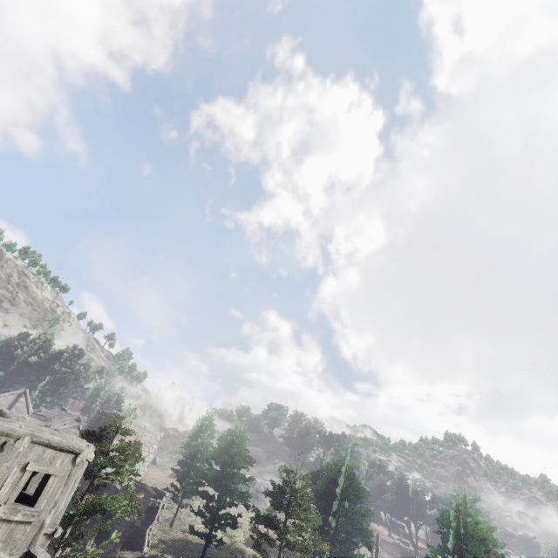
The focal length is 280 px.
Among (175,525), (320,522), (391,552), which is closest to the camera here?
(320,522)

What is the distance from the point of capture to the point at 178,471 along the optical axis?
30.8 meters

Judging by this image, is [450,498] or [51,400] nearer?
[51,400]

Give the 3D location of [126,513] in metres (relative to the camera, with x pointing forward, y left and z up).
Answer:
(14.38, 7.84, -12.11)

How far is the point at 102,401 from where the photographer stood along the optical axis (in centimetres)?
6200

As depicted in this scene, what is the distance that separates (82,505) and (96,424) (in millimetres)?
18124

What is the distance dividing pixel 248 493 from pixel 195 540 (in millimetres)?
9959

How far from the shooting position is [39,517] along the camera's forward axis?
9.20 m

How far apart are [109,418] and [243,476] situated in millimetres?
14908

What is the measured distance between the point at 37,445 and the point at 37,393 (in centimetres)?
5683

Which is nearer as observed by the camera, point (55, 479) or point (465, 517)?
point (55, 479)

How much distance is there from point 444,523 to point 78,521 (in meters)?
25.4

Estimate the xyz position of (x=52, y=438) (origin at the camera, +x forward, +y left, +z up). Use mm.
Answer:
(9680, 7850, -5520)

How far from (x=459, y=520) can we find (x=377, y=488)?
195ft

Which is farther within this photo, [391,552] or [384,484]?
[384,484]

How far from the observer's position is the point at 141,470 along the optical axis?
2919cm

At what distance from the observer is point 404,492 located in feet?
198

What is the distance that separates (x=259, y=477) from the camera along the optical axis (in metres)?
67.5

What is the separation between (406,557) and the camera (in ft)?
119

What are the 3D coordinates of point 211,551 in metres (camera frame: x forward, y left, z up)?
(27.39, 6.63, -26.75)

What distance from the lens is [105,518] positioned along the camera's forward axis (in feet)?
76.2

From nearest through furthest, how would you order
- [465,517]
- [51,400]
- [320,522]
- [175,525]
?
[320,522] < [465,517] < [175,525] < [51,400]

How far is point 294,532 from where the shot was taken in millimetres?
18344
